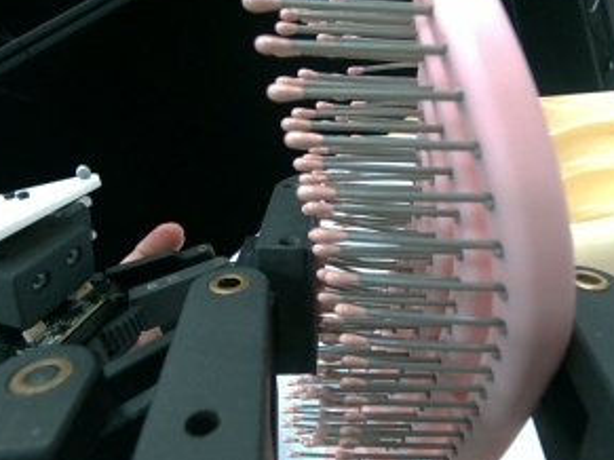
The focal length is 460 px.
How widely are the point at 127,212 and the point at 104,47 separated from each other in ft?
1.243

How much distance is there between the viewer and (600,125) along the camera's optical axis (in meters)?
0.218

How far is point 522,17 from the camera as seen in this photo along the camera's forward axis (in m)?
1.278

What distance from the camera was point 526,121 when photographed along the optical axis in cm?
5.4

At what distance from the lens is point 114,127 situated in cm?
110.2

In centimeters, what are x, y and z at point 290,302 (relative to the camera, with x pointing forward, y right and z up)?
(8.5, -0.3, -1.3)

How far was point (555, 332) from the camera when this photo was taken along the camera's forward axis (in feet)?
0.194

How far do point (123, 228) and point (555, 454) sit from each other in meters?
1.202

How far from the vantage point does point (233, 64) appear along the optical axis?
117.4 cm

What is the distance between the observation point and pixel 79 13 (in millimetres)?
972

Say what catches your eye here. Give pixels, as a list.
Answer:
- bristles (376, 243)

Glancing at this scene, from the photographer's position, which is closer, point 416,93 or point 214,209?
point 416,93

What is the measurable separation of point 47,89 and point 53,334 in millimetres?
997

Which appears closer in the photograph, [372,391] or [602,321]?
[602,321]

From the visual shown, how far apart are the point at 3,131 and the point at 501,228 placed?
1177 mm

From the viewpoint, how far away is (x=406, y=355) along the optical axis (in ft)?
0.264

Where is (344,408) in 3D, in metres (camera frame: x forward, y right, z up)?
(0.093, 0.008, -0.036)

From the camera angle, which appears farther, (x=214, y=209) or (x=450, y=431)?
(x=214, y=209)
